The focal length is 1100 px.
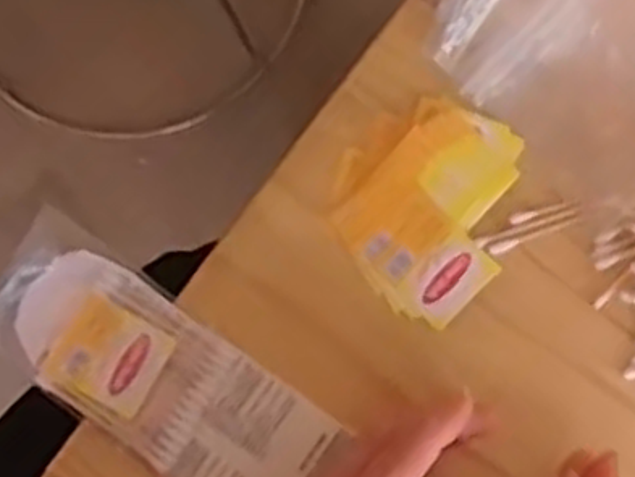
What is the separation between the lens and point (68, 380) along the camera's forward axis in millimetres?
488

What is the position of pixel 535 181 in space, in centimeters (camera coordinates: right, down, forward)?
(9.7, -2.5, 48.2)

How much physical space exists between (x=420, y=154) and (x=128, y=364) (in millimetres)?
157

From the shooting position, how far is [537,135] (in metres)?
0.481

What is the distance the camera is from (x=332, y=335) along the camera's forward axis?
1.618 feet

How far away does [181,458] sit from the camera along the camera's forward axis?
481 millimetres

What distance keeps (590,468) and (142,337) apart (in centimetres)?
19.9

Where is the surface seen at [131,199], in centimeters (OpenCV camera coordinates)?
(-16.8, -3.6, 101.6)

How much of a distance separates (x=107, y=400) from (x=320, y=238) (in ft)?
0.378

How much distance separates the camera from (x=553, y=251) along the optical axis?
1.569 feet

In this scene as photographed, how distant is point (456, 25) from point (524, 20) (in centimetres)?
3.0

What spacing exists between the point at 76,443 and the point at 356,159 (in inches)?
6.87

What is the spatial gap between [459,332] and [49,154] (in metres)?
0.625

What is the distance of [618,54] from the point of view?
1.517 ft

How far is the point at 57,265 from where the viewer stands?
494 mm

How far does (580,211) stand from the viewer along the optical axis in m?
0.476

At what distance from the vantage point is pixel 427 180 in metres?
0.484

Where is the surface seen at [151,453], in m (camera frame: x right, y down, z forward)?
(-0.071, 0.092, 0.483)
